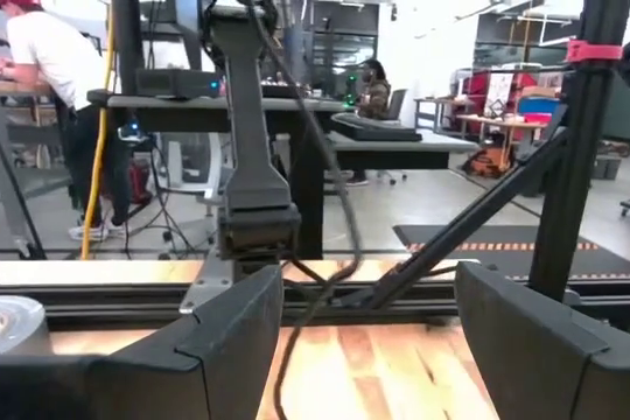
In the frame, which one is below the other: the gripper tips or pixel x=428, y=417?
Pixel x=428, y=417
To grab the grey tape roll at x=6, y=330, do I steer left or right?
Left
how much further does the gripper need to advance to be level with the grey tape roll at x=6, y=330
18 centimeters
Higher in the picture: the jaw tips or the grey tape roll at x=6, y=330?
The jaw tips
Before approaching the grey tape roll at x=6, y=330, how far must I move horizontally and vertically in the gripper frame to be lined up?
Left: 31 centimeters and down: 15 centimeters
